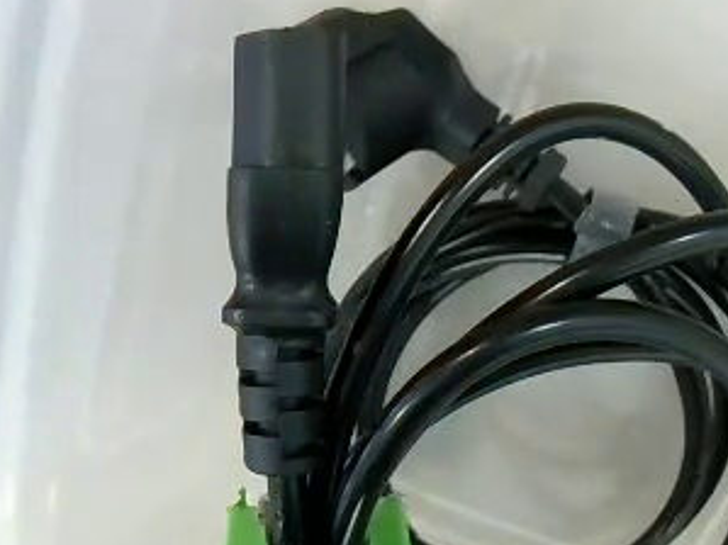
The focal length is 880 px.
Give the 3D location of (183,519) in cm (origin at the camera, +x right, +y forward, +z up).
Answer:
(-4.9, 23.1, -6.7)

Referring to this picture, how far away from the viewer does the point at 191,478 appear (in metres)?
0.232

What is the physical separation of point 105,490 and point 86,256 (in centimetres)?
6.4

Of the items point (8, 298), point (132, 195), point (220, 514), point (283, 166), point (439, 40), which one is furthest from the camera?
point (220, 514)

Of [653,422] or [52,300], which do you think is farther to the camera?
[653,422]

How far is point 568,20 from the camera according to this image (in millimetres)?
203

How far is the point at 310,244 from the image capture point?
0.117 m

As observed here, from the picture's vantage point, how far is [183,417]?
0.723ft

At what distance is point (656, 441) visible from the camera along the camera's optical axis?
219 millimetres

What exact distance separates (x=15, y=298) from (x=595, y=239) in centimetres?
11.6

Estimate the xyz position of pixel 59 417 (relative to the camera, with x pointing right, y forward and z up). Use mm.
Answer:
(-62, 171, -29)

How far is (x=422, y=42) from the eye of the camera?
183mm

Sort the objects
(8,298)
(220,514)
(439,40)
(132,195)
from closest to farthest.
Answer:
1. (8,298)
2. (132,195)
3. (439,40)
4. (220,514)

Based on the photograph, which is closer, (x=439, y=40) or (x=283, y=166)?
(x=283, y=166)

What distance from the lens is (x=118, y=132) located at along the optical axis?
155 mm

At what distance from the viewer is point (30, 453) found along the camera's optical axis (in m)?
0.165

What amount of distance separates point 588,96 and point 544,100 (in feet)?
0.035

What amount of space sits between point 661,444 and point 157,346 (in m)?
0.130

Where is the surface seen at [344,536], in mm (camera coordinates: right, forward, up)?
(-3, 131, -40)

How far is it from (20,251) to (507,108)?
122 millimetres

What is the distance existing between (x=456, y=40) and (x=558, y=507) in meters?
0.127

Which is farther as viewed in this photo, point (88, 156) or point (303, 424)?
point (88, 156)

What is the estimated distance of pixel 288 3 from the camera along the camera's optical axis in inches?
7.53
